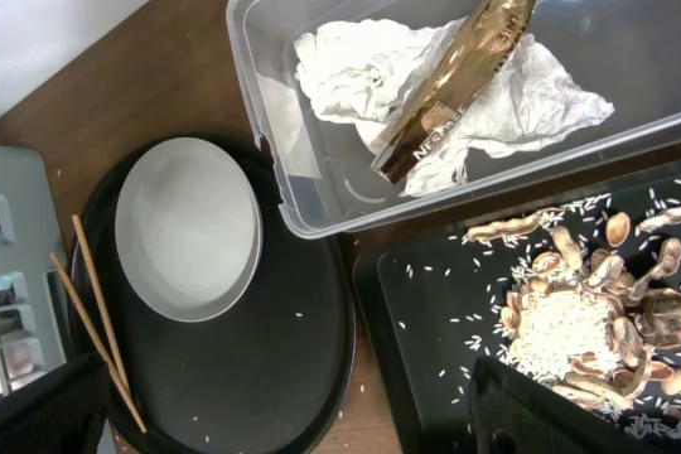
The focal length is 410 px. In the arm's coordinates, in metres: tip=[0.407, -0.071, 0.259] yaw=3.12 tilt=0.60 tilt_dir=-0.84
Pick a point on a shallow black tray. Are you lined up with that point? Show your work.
Shallow black tray: at (418, 302)
Spot straight below the gripper: (424, 269)
Offset right in the picture ≈ -0.005 m
Offset up in the picture ≈ -0.027 m
Picture right, in the arm's axes = (cos(yaw), sin(yaw)) = (cos(3.12), sin(3.12)) = (-1.000, 0.022)
Picture up, in the arm's axes = (-sin(yaw), cos(yaw)) = (-0.022, -1.000)
Move = offset right × picture right + offset up × picture up = -0.005 × (-1.000, 0.022) + (-0.027) × (-0.022, -1.000) = (0.006, 0.027) m
Goal = tip + move = (0.407, -0.071) + (0.006, 0.027) = (0.413, -0.044) m
Distance to move = √(0.006² + 0.027²) = 0.028 m
Lined up (within 0.02 m)? 0.028 ≥ 0.02, so no
